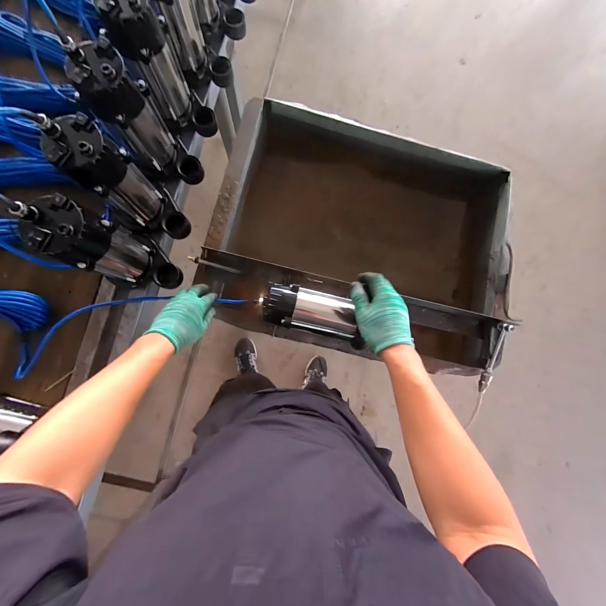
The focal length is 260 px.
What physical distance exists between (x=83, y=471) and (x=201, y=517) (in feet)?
0.619

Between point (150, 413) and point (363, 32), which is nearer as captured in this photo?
point (150, 413)

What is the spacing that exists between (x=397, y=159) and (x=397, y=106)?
1.394 m

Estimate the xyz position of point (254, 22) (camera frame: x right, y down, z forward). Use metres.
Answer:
(-0.302, -1.732, 1.613)

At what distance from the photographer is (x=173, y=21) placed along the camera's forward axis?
548 millimetres

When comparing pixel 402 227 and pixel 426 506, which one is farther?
pixel 402 227

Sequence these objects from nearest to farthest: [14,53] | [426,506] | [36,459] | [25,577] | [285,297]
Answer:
1. [25,577]
2. [36,459]
3. [426,506]
4. [285,297]
5. [14,53]

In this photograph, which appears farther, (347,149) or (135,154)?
(347,149)

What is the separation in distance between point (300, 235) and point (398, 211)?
0.992 ft

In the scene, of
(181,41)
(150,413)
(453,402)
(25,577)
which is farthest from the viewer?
(453,402)

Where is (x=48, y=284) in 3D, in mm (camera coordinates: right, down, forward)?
(-565, -41, 576)

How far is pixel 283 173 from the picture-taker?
805 mm

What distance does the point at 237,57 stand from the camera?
165.8cm

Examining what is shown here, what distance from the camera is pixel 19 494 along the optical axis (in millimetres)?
230

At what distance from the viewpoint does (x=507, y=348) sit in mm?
1861

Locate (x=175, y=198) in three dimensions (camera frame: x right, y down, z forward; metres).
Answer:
(-0.309, -0.252, 0.630)

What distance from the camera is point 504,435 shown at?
160.0 cm

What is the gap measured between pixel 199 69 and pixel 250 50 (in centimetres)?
147.0

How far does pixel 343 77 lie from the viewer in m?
1.728

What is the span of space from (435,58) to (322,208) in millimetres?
1736

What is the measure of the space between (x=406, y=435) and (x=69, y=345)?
71.0 centimetres

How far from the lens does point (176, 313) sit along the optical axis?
487mm

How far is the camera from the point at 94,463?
30.8 cm
